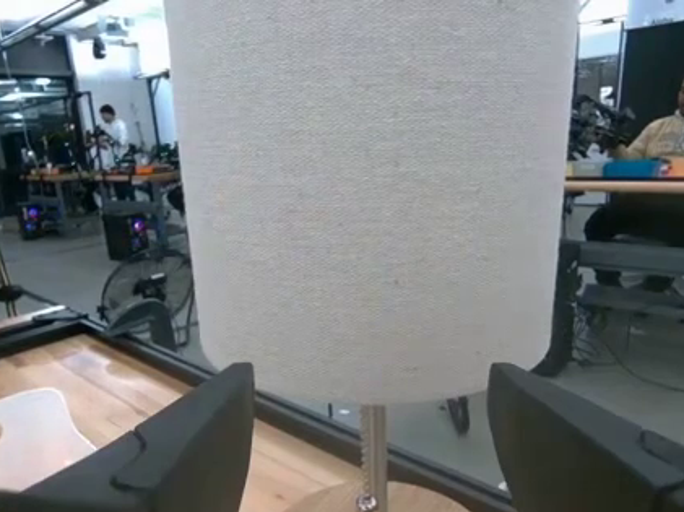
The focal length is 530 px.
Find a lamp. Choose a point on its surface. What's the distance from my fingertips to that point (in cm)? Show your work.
Where the fingertips would meet: pixel (380, 384), depth ≈ 10.9 cm
Lamp: pixel (371, 112), depth ≈ 17.1 cm
Forward = object depth − fingertip depth = 17.1 − 10.9 = 6.2 cm
Right of the fingertips ≈ 0.3 cm
Down from the fingertips ≈ -7.8 cm
Straight-line distance = √(forward² + right² + down²) = √(6.2² + 0.3² + (-7.8)²) = 10.0 cm
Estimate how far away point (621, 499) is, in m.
0.067
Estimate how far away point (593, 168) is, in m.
2.103
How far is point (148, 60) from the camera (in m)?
4.843
